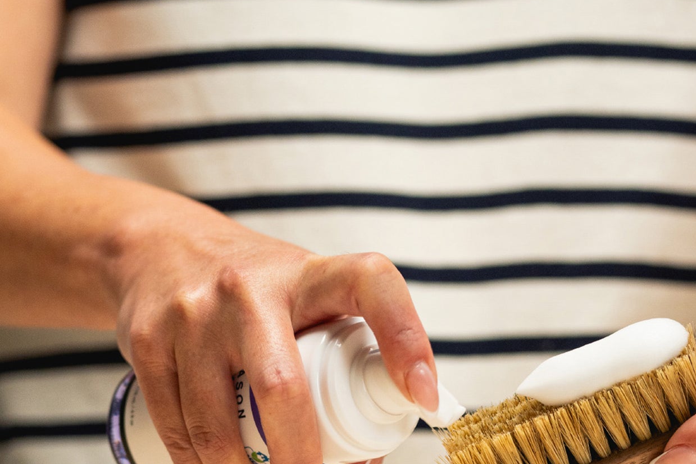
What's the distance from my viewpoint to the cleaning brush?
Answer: ~42.3 cm
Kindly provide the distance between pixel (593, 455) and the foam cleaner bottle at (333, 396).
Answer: ~10.4 cm
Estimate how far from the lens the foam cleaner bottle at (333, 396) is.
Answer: ~38.1 cm
